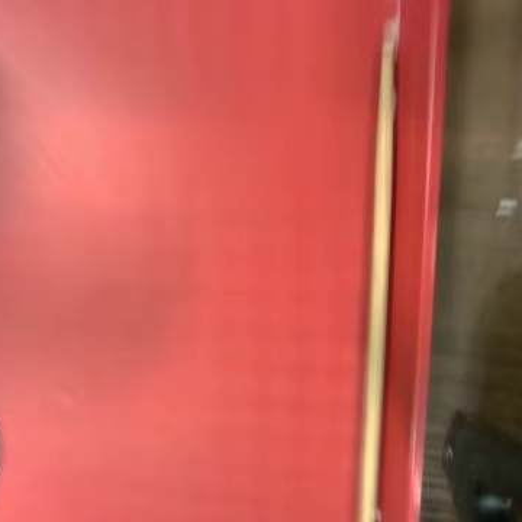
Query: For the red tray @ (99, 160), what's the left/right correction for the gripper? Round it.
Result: left: 6 centimetres
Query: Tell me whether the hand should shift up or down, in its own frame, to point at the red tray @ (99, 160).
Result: up
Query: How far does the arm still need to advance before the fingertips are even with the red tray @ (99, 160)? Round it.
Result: about 15 centimetres
